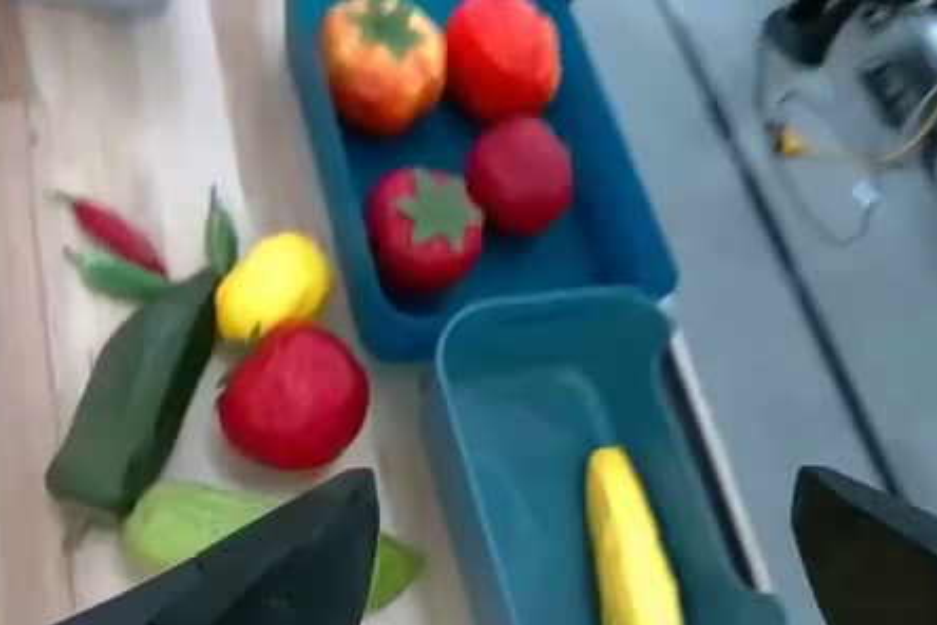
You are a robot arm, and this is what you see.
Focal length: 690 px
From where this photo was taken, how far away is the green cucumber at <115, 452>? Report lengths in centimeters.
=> 28.4
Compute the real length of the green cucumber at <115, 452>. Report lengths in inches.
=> 4.6
